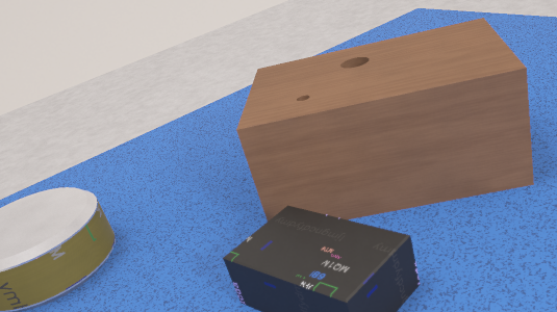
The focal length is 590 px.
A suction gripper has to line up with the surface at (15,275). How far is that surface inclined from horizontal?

90 degrees

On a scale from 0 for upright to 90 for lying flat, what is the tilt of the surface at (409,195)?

0 degrees

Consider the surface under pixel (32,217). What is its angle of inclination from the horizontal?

0 degrees

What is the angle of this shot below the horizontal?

24 degrees

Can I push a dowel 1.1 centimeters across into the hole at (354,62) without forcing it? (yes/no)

yes

